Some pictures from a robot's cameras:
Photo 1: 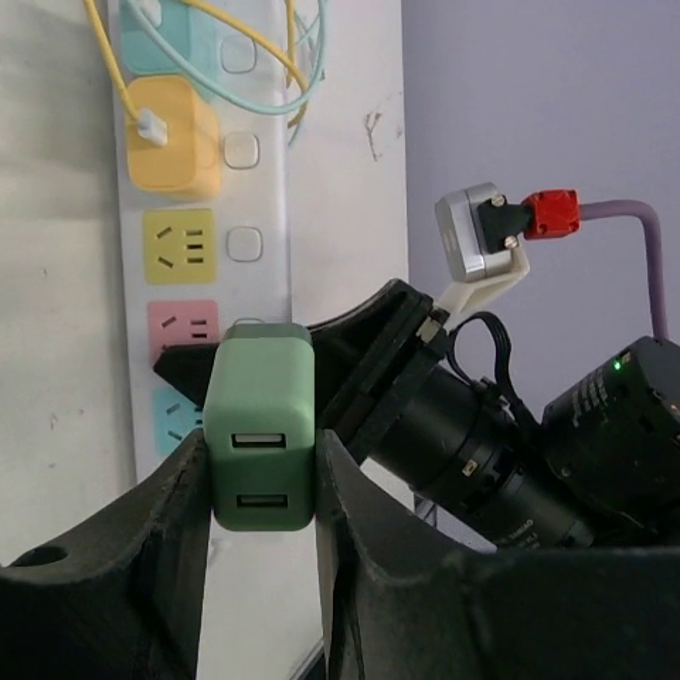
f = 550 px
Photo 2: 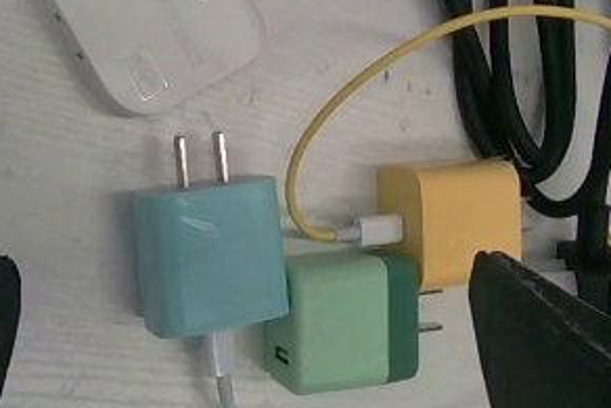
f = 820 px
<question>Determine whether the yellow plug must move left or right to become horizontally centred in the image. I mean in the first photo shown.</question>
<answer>right</answer>
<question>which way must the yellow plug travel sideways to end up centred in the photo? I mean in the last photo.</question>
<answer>left</answer>
